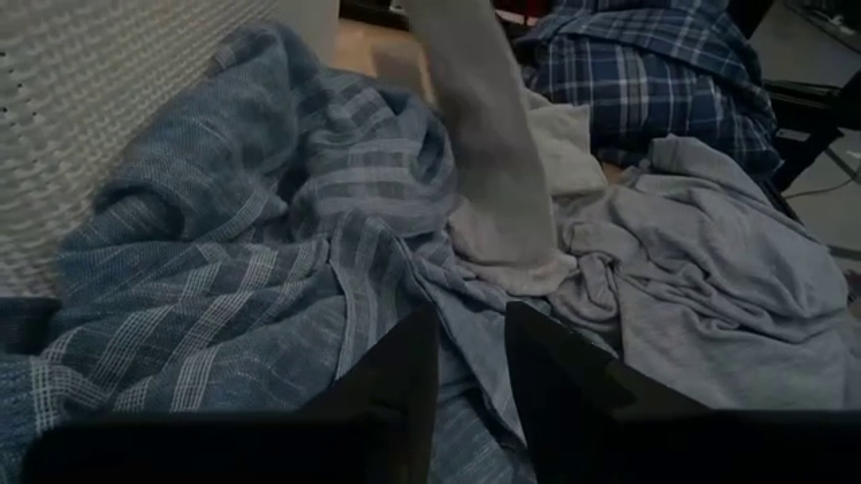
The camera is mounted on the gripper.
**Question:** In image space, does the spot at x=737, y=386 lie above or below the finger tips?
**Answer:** In the 2D image, the spot at x=737, y=386 is below the finger tips.

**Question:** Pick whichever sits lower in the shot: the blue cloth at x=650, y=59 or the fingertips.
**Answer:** The fingertips are lower in the shot.

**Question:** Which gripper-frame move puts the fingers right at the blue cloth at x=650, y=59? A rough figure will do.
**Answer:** The three-part move needed to put the fingertips on the blue cloth at x=650, y=59 is 20 centimetres right, 8 centimetres up and 35 centimetres forward.

